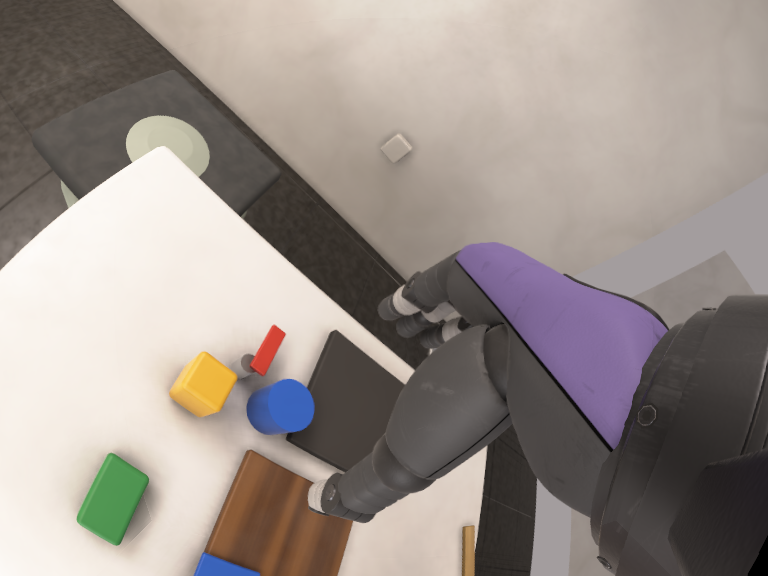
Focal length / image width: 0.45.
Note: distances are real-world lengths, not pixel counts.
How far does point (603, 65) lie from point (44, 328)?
175.6 cm

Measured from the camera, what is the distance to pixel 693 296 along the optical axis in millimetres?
3055

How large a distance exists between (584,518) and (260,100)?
433.6 cm

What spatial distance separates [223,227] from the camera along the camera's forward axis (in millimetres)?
386

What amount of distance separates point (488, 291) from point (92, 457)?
12.49 inches

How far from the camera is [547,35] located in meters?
1.016

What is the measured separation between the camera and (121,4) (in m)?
1.097

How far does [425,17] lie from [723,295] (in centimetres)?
437.8

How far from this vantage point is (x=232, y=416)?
11.96 inches

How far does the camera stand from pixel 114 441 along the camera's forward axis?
0.208 meters

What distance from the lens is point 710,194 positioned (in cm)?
117.8

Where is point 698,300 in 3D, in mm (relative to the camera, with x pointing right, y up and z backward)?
(3850, -153, -2967)

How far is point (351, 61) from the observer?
128.5cm

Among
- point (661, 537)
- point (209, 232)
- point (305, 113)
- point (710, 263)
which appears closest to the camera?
point (661, 537)

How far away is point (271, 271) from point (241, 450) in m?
0.219

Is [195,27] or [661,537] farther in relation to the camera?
[195,27]

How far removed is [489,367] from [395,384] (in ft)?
1.366

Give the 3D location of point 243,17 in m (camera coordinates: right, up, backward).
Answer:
(-0.667, 1.284, -1.183)

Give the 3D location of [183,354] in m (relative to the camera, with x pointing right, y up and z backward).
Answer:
(-0.196, -0.065, -0.292)

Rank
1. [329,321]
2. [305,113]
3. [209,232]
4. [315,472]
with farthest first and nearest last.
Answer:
1. [305,113]
2. [329,321]
3. [209,232]
4. [315,472]

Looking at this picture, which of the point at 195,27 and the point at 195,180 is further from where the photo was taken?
the point at 195,27

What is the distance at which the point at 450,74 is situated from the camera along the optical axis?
1242mm

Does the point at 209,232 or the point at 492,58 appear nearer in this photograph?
the point at 209,232
